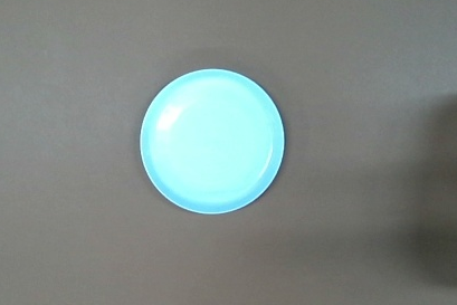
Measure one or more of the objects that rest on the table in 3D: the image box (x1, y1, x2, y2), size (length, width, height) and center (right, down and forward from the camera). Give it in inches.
light blue round plate: [140, 69, 284, 215], [7.1, 7.1, 0.6], [-0.9, -0.5, 22.6] in

